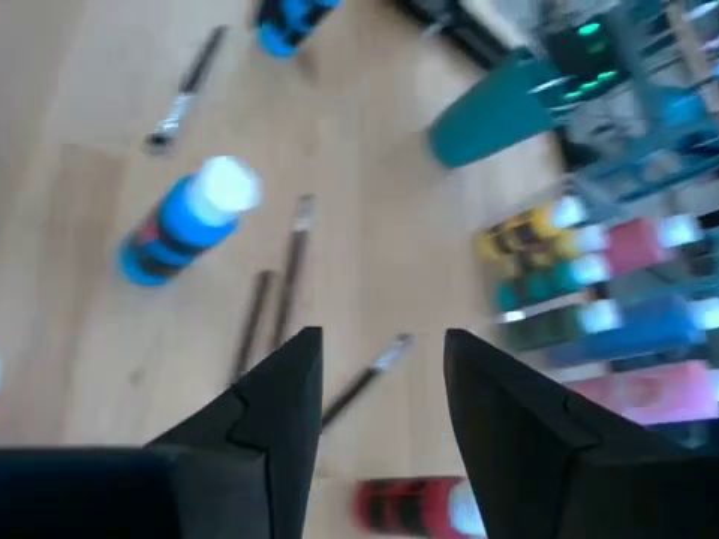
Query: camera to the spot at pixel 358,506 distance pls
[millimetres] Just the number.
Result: 312
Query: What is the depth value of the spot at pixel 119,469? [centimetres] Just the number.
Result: 3.4
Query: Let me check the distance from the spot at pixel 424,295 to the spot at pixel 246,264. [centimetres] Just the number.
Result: 17.9
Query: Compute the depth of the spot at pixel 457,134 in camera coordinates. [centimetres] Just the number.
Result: 50.1
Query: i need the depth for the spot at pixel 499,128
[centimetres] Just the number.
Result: 47.5
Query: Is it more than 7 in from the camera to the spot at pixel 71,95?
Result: Yes
